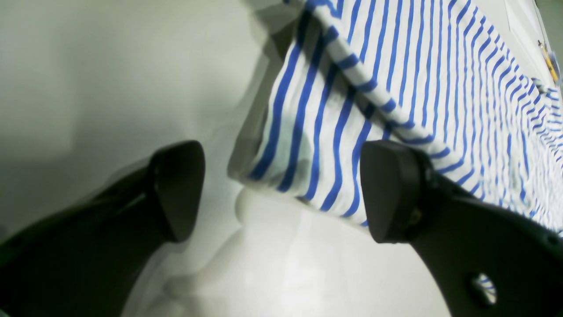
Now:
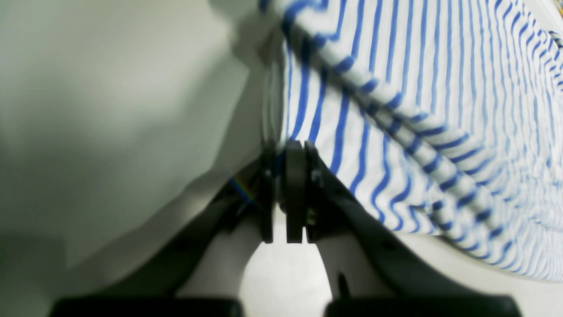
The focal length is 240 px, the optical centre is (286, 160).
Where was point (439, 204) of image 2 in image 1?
hidden
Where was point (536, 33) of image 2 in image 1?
[518, 78]
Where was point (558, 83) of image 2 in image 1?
[535, 126]
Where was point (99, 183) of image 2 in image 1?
[109, 133]
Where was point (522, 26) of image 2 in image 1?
[504, 70]
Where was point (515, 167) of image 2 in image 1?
[496, 194]
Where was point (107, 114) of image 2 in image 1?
[130, 66]
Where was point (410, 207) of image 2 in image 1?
hidden
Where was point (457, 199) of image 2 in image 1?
hidden
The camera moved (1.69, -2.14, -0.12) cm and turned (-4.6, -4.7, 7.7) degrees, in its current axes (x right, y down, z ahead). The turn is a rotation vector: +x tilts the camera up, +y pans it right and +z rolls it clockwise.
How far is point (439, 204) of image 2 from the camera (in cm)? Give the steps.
In image 1: hidden, so can't triangulate
Estimated depth ≈ 17.7 cm
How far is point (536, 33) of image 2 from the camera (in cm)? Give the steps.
In image 1: (518, 78)
Lens distortion: too large to triangulate
Estimated depth ≈ 28.9 cm
